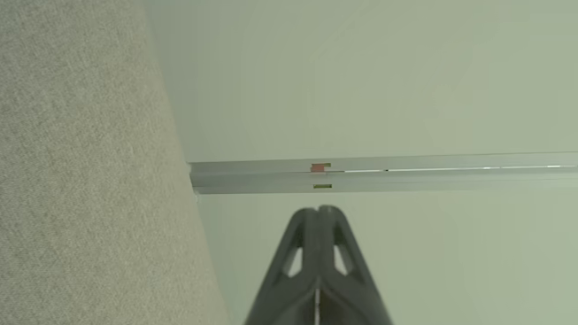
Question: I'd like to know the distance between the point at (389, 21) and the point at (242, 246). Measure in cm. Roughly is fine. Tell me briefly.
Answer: The distance from the point at (389, 21) to the point at (242, 246) is 49 cm.

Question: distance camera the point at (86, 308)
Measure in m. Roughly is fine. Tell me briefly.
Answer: The point at (86, 308) lies at roughly 0.24 m from the camera.

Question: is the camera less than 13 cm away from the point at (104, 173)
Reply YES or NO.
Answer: NO

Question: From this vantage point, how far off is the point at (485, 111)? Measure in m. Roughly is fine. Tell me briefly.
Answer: The camera is separated from the point at (485, 111) by 0.69 m.

